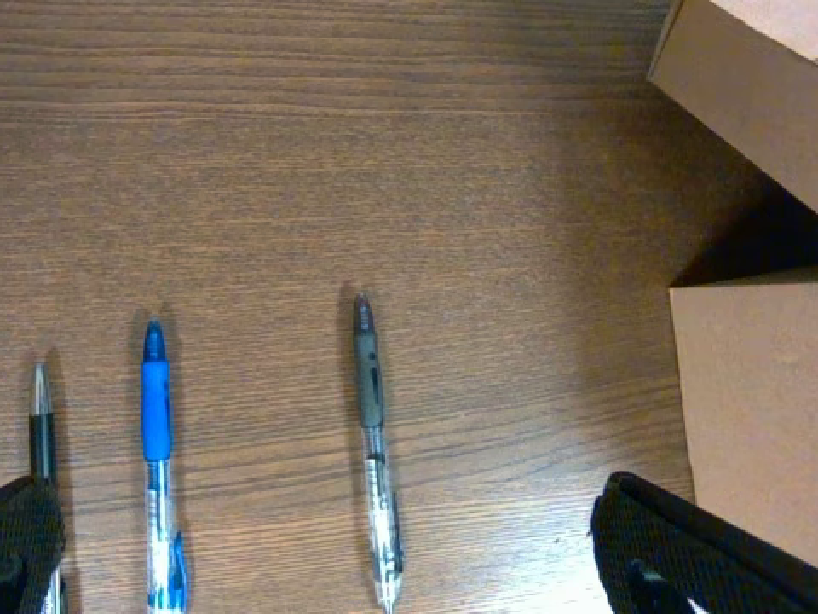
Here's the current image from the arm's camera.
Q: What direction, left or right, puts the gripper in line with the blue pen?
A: left
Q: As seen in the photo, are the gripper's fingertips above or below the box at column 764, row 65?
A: below
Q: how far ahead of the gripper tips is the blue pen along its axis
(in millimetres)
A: 87 mm
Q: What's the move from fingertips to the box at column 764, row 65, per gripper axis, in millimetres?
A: right: 161 mm, up: 64 mm, forward: 154 mm
